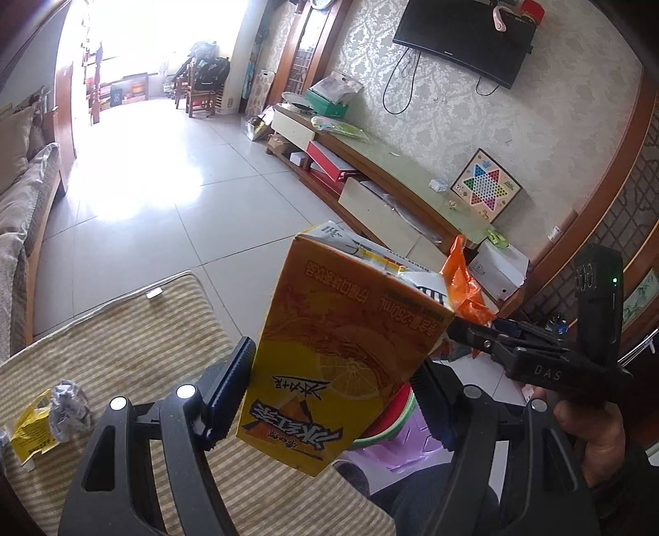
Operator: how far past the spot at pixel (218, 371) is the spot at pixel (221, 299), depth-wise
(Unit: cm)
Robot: ~75.7 centimeters
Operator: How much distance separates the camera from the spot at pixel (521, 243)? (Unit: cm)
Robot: ~101.1 centimeters
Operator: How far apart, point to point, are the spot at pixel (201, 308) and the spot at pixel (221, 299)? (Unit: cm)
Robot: ~56.2 centimeters
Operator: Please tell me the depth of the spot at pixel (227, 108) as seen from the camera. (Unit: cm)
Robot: ~218.8 centimeters
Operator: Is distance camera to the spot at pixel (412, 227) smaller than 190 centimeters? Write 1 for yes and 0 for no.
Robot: 1
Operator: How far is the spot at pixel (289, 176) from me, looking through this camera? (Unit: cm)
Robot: ~155.8 centimeters
